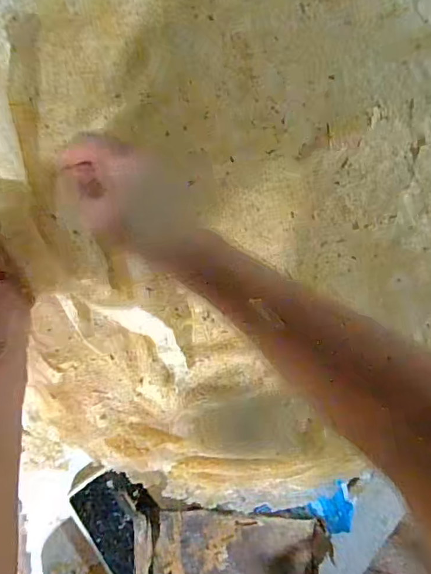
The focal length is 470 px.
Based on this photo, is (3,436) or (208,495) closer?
(3,436)

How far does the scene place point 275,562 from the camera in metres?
0.46

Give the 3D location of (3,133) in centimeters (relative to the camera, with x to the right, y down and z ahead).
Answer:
(-20.0, -14.5, 44.9)

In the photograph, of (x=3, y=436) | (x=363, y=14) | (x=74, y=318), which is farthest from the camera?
(x=363, y=14)

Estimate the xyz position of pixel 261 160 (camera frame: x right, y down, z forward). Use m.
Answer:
(0.049, -0.135, 0.498)

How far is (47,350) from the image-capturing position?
45.4 centimetres

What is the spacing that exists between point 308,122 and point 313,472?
359mm

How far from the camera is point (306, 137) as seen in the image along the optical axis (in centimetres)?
50.2

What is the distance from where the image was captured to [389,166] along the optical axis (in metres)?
0.50

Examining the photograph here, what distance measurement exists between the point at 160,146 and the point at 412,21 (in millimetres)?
326

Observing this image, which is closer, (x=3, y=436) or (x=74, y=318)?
(x=3, y=436)

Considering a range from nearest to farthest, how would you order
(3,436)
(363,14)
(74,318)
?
1. (3,436)
2. (74,318)
3. (363,14)

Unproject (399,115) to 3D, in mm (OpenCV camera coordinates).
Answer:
(204, -191, 511)

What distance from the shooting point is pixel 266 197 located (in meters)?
0.49

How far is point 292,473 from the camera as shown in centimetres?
43.9

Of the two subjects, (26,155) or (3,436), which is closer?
(3,436)

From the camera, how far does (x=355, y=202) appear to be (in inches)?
19.49

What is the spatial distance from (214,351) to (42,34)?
36.9 centimetres

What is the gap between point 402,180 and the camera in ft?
1.65

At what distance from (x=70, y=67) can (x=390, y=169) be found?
0.35 meters

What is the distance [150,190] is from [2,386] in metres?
0.23

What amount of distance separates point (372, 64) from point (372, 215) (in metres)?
0.18

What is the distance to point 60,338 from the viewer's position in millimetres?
456
